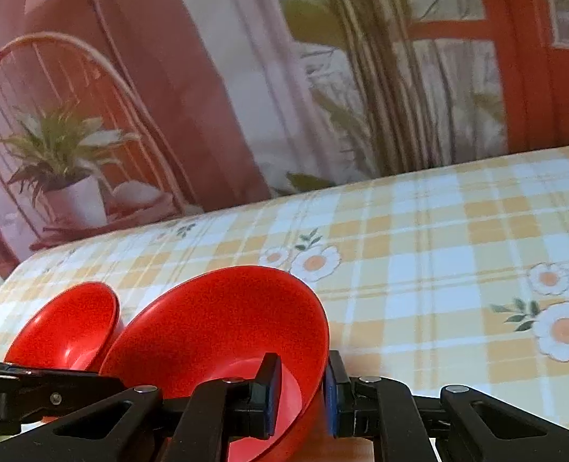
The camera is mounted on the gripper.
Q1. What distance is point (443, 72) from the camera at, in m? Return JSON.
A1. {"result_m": 0.344}

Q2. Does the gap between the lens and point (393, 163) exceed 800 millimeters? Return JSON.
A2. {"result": false}

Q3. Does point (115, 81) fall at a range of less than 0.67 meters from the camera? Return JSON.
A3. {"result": true}

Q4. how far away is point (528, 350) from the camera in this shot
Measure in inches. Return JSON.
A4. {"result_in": 6.6}

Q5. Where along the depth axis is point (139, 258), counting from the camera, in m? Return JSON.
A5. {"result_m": 0.407}

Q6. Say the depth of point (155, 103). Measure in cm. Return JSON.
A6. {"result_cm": 46.3}

